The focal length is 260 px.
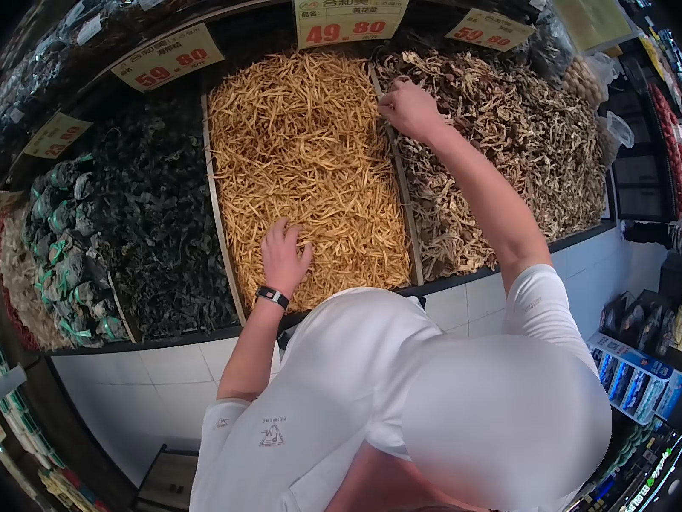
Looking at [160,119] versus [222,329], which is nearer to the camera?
[160,119]

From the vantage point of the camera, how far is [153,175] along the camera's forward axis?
17.34 inches

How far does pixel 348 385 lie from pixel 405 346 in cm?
9.0

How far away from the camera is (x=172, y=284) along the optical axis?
57.6cm

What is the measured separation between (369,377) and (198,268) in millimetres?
476

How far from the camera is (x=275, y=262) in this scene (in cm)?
51.5

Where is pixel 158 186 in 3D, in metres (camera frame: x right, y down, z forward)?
(-0.392, -0.152, 0.449)

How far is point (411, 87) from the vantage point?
0.38 metres

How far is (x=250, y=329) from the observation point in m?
0.45

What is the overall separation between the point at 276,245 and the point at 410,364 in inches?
13.99

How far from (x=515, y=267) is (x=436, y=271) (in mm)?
340

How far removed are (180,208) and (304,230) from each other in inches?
11.04

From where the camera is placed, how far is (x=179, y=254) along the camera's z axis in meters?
0.51

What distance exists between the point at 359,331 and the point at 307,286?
275 millimetres

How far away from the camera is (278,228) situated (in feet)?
1.70

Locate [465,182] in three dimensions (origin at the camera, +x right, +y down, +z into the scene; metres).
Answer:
(0.188, -0.111, 0.354)

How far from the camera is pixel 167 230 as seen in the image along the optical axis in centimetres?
47.5

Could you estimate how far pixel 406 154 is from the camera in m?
0.56

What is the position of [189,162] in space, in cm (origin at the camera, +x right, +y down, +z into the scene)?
(-35.0, -21.9, 50.3)
